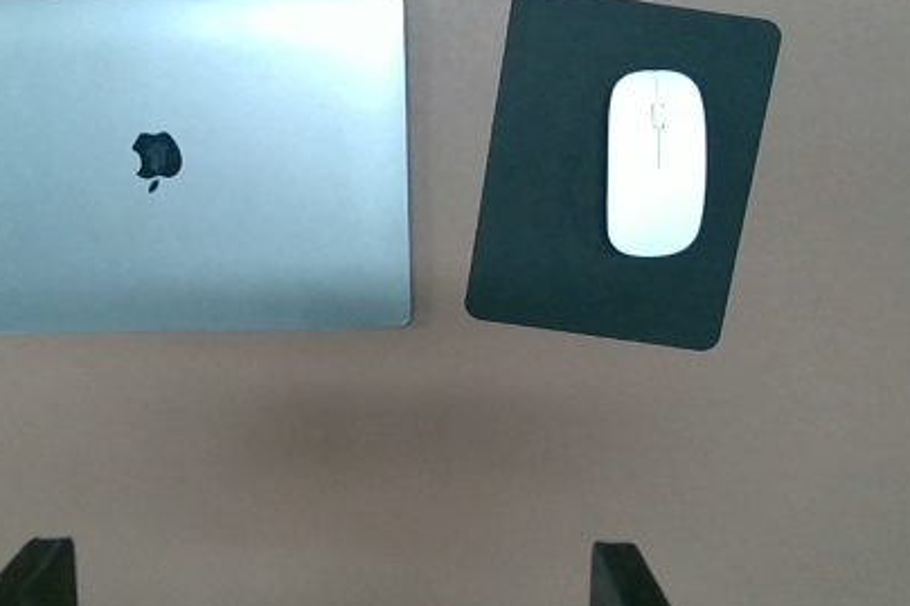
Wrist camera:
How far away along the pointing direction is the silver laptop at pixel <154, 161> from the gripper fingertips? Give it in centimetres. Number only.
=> 38.0
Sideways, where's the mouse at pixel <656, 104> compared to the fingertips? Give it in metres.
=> 0.166 to the right
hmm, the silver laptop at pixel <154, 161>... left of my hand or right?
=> left
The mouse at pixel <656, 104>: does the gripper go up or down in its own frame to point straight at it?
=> up
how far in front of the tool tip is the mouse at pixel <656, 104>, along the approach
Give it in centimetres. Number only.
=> 35.7
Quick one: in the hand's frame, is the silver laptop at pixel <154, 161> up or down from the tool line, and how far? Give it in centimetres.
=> 7.3 up
